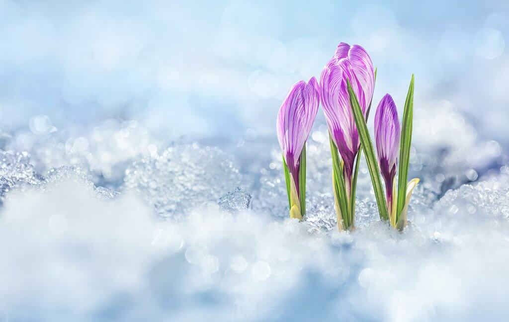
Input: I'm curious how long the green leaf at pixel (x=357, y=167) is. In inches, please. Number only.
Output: 3.3
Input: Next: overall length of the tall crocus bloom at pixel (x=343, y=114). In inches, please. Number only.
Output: 3.7
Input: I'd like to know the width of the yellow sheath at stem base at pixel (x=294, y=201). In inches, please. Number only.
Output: 0.2
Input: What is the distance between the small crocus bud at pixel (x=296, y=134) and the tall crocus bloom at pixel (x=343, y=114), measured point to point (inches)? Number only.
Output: 1.1
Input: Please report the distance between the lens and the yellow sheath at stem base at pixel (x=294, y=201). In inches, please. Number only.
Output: 15.0
